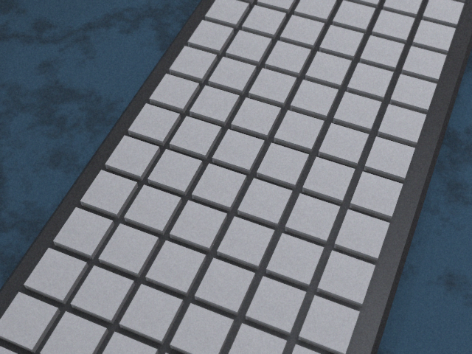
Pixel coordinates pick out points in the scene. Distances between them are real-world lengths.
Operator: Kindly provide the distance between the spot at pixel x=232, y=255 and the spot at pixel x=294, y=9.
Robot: 14.0 cm.
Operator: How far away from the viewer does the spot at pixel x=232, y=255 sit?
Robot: 23.5 cm.
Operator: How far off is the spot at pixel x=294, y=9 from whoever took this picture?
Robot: 31.8 cm.
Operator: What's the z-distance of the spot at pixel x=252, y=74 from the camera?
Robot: 29.0 cm.
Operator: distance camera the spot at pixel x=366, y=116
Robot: 27.3 cm.
